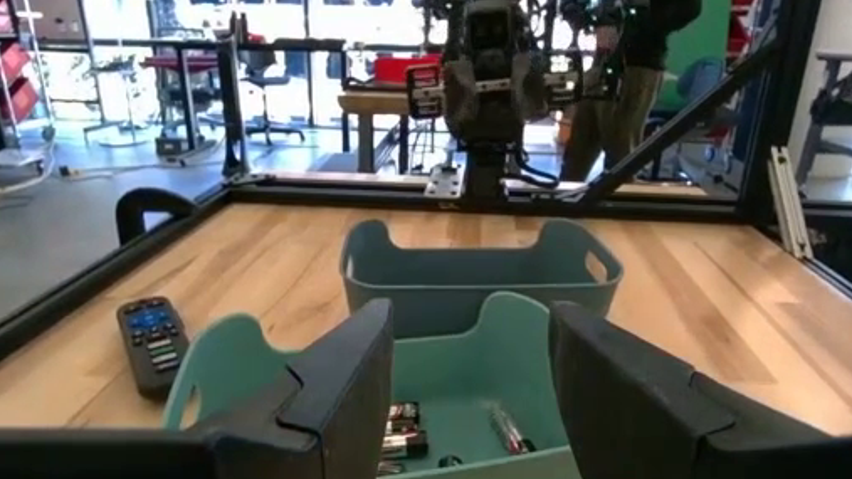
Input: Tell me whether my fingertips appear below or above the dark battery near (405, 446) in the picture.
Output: above
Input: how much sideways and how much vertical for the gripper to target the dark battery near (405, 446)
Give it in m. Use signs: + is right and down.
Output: [-0.024, +0.178]
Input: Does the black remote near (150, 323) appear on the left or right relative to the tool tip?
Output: left
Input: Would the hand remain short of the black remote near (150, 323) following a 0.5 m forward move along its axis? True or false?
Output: false
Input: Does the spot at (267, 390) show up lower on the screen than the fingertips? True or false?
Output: true
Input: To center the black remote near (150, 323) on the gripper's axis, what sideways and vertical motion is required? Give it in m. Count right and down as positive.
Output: [-0.229, +0.156]
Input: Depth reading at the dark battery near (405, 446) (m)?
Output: 0.330
